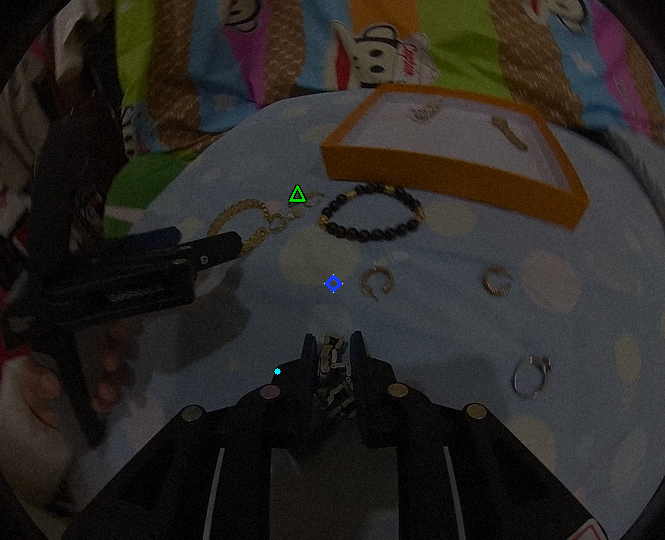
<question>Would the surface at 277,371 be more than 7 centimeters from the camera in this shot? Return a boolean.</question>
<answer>true</answer>
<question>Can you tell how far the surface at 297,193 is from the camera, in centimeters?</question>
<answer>20.0</answer>
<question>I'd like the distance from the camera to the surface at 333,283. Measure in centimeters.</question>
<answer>14.5</answer>
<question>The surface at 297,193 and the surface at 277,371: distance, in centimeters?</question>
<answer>15.1</answer>
